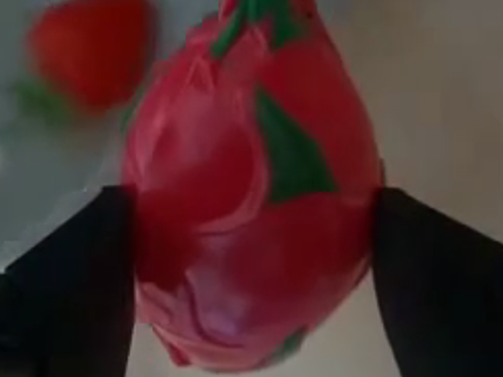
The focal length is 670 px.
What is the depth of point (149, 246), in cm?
9.8
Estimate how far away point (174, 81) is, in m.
0.10
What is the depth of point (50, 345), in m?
0.06
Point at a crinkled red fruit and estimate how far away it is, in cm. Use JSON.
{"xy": [252, 194], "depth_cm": 9.2}
